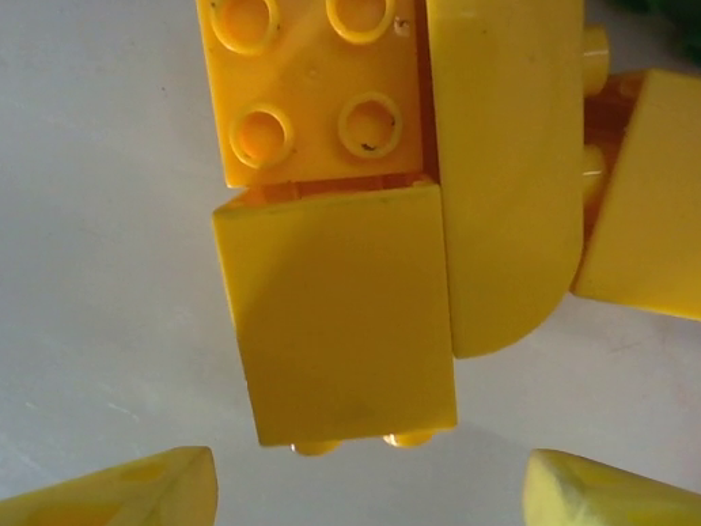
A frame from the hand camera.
* **less depth (the desk located at <55, 229> vs the four-stud brick located at <313, 72>):** four-stud brick
* **spatial distance the desk located at <55, 229> to the four-stud brick located at <313, 72> (inches):** 2.5
* **d_depth(the spot at pixel <376, 442>, the spot at pixel <530, 181>) (inches):** 1.9
* **closer: the spot at pixel <131, 360> or the spot at pixel <271, 125>:** spot at pixel <271, 125>
* **point-to-point distance the spot at pixel <651, 158>–the spot at pixel <131, 360> (inches):** 4.1
* **the spot at pixel <637, 2> camera range (inches):** 3.5
